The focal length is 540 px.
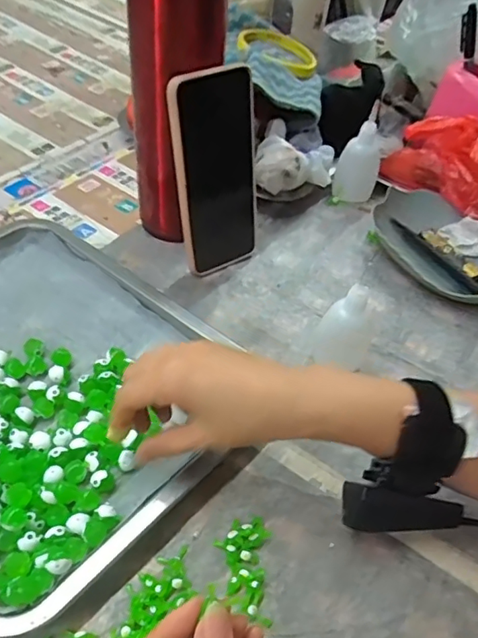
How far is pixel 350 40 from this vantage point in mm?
743

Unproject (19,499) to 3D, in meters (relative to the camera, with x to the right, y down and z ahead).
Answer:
(-0.140, 0.117, 0.320)

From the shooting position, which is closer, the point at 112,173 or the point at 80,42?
the point at 112,173

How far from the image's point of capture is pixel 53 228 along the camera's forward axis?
51.4cm

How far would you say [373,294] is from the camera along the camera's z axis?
0.522m

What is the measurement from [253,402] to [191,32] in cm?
30.1

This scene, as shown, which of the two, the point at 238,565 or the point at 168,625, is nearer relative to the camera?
the point at 168,625

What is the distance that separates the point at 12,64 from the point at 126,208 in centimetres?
35.2

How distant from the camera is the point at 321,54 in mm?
762

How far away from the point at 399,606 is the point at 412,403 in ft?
0.424

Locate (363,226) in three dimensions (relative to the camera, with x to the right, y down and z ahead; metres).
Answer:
(0.130, -0.088, 0.597)

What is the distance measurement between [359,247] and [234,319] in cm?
17.1

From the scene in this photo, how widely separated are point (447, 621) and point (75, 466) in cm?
25.9

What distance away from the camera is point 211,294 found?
1.664ft

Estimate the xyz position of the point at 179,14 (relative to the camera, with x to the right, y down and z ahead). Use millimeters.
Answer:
(-46, -217, 439)

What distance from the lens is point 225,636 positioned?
21.2 cm

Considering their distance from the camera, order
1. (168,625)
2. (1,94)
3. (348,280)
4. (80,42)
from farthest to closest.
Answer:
(80,42), (1,94), (348,280), (168,625)

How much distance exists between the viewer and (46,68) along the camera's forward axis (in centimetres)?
79.9

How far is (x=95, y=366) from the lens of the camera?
41.2 centimetres

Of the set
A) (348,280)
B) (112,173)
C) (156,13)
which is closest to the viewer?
(156,13)

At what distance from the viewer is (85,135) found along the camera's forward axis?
68.3 centimetres

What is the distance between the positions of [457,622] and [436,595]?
0.019 meters

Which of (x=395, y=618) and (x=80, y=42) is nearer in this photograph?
(x=395, y=618)
